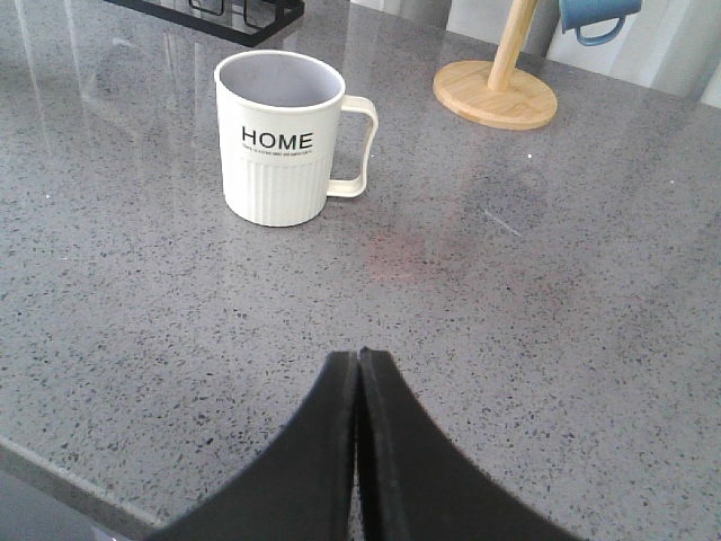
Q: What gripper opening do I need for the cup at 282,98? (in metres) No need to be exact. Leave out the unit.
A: 0.10
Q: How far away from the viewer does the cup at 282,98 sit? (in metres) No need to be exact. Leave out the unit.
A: 0.41
